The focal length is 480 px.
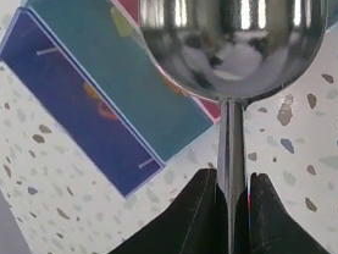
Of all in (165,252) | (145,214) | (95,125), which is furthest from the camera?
(145,214)

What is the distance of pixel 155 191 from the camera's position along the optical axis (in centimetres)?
52.9

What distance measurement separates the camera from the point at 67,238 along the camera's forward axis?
69.1 centimetres

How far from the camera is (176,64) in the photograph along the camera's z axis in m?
0.127

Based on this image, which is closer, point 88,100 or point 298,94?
point 298,94

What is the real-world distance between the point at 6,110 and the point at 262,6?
0.546 meters

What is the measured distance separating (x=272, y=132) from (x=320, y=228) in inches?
4.06

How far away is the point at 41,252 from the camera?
2.481 ft

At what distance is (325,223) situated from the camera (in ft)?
1.354

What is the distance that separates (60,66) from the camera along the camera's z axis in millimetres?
462

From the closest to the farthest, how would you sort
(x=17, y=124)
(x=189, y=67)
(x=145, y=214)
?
1. (x=189, y=67)
2. (x=145, y=214)
3. (x=17, y=124)

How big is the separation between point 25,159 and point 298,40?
57.5 cm

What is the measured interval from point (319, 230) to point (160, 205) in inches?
7.28

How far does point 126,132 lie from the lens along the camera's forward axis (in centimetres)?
46.6

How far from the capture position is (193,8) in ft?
0.385

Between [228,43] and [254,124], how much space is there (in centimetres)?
29.5

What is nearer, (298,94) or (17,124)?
(298,94)

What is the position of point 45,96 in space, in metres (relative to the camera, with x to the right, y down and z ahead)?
(-0.106, -0.028, 0.445)

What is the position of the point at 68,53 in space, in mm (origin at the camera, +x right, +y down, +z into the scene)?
(-75, -57, 384)

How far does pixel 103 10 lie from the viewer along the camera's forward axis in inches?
16.50

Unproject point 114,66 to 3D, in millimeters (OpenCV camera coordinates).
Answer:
(-43, -49, 400)

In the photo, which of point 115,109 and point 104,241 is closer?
point 115,109

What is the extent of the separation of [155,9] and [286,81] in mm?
40
